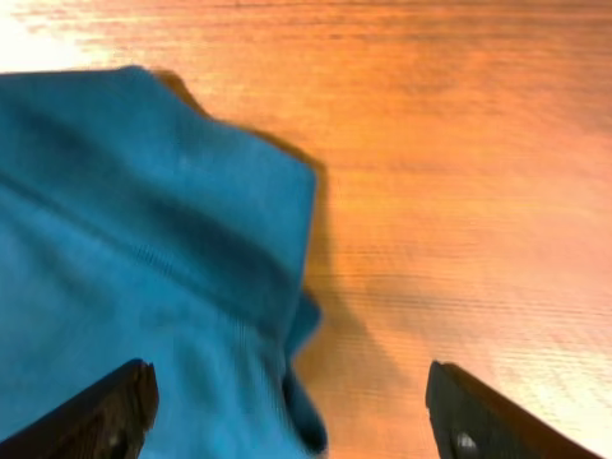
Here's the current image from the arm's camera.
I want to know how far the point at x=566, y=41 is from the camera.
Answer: It's about 15.3 centimeters away.
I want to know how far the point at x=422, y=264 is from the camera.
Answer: It's about 17.5 centimeters away.
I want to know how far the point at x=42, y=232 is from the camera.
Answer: It's about 17.9 centimeters away.
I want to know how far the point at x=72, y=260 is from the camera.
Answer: It's about 18.1 centimeters away.
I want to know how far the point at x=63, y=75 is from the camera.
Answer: It's about 16.4 centimeters away.
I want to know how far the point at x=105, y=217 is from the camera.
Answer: It's about 17.4 centimeters away.
